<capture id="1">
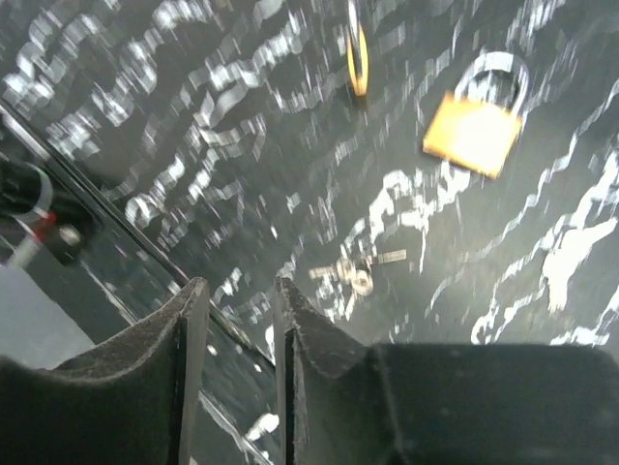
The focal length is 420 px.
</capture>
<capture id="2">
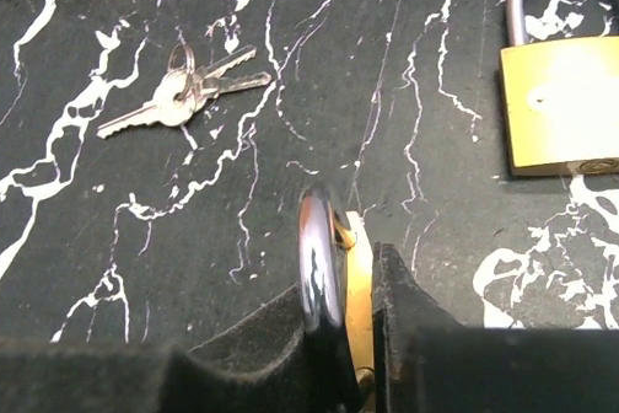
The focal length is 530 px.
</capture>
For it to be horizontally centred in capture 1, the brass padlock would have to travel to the left.
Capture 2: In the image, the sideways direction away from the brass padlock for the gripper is left.
